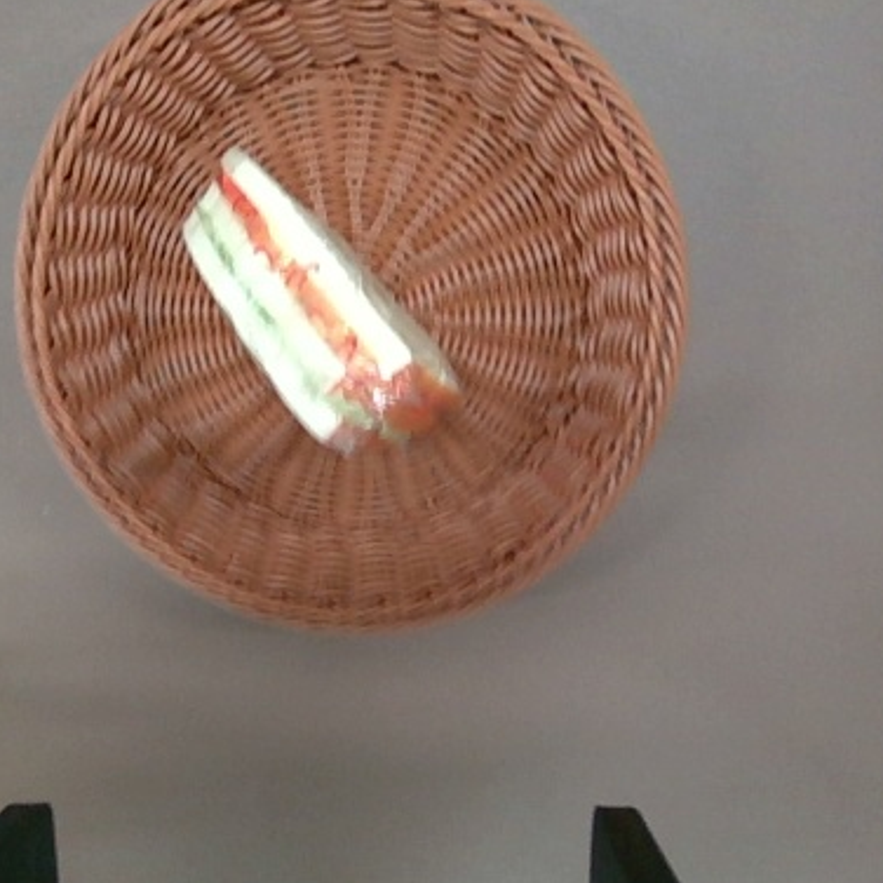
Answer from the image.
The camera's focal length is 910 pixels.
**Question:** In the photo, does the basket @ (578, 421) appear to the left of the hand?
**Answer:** Nope

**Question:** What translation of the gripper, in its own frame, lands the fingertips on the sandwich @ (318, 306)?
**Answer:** Measured from the fingertips in the end effector's frame, the sandwich @ (318, 306) lies 2 centimeters to the left, 10 centimeters up and 20 centimeters forward.

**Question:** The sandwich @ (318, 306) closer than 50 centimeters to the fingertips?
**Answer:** Yep

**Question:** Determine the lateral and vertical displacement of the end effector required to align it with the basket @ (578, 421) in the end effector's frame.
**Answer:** The sideways and vertical offset from the gripper's axis to the basket @ (578, 421) is 10 centimeters to the right and 6 centimeters up.

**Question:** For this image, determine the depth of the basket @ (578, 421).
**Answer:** The camera sees the basket @ (578, 421) at a depth of 44 centimeters.

